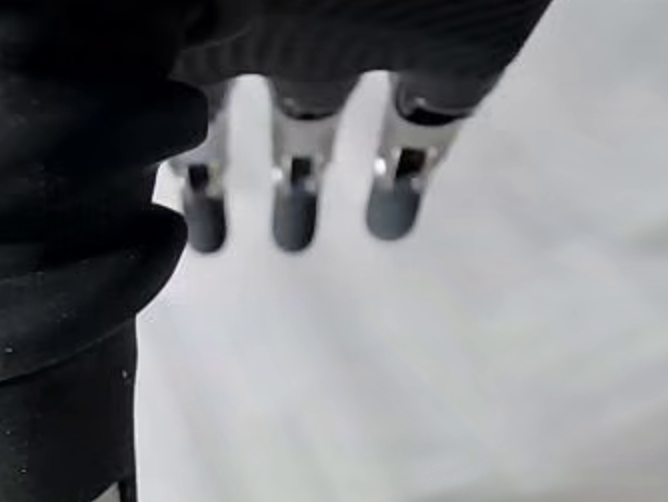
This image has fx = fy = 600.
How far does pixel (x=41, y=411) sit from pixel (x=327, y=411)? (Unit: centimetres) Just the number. 85.1
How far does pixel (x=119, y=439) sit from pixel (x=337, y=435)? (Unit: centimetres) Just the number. 83.7
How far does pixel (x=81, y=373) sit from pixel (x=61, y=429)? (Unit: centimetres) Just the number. 0.7
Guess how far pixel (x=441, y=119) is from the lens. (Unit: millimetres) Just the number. 166
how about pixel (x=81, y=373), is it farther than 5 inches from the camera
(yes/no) no
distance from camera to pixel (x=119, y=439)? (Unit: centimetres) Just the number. 7.0
